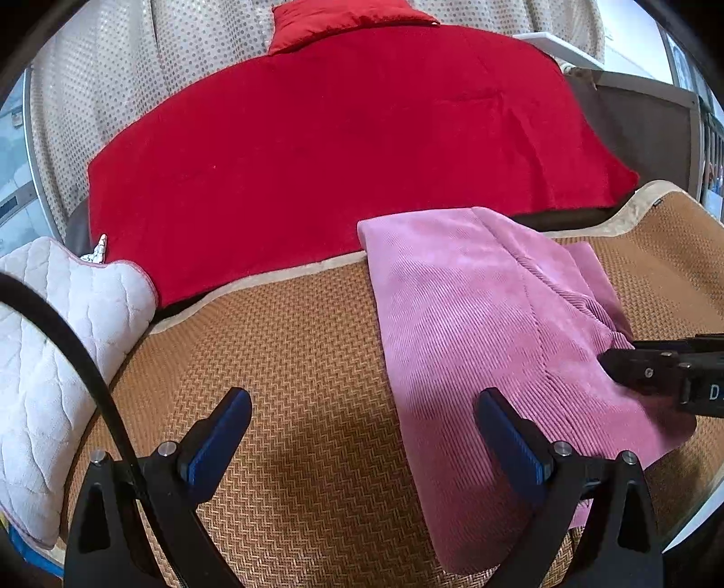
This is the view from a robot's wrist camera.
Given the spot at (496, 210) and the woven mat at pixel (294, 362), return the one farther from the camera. It would be the spot at (496, 210).
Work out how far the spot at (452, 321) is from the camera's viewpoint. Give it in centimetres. About 15.8 centimetres from the camera.
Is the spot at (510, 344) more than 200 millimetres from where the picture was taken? no
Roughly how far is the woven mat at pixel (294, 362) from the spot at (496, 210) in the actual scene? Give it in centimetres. The distance is about 40.5 centimetres.
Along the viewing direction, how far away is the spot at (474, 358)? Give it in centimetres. Maybe 13.2 centimetres.
